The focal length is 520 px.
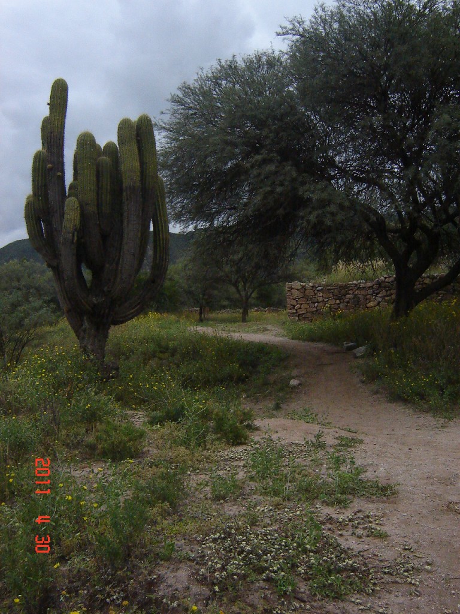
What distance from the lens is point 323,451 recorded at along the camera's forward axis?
515 cm

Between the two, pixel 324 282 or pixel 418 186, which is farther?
pixel 324 282

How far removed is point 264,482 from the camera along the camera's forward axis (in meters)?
4.25

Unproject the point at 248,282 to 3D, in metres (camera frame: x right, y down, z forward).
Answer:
(0.98, -1.26, 27.11)

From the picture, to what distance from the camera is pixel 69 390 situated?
23.8 ft

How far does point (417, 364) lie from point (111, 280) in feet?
18.6

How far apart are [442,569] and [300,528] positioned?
88 cm

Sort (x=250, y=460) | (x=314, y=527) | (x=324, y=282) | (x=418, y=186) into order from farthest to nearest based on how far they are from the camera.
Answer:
(x=324, y=282)
(x=418, y=186)
(x=250, y=460)
(x=314, y=527)

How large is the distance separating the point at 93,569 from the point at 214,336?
1008 centimetres

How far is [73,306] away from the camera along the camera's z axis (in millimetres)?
9477

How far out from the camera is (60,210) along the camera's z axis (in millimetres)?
9352

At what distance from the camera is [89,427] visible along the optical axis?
218 inches

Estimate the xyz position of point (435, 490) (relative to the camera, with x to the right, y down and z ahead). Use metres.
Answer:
(1.67, 1.49, 4.23)

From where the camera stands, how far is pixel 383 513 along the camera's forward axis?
12.4 ft

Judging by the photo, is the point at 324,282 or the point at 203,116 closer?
the point at 203,116

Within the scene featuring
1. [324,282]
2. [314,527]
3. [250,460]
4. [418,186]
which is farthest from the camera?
[324,282]

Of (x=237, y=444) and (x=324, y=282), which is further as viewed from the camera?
(x=324, y=282)

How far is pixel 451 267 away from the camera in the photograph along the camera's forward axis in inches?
469

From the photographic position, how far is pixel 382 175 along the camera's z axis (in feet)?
34.1

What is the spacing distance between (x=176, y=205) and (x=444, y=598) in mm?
10978

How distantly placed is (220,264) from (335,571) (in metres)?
11.0

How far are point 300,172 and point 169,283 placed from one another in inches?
777

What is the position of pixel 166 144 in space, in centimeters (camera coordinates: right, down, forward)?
(-156, -402, 1286)
